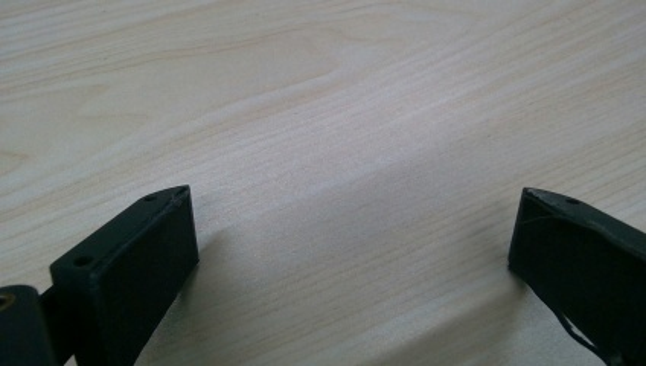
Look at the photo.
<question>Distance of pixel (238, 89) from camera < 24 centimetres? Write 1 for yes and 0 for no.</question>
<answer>1</answer>
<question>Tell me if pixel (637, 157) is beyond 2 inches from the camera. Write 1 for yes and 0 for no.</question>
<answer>1</answer>
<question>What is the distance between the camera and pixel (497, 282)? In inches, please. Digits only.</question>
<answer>3.8</answer>
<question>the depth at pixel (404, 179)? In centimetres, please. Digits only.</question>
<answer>11.3</answer>
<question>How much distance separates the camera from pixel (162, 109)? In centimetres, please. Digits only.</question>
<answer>12.9</answer>
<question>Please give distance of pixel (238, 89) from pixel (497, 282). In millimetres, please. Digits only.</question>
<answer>114</answer>
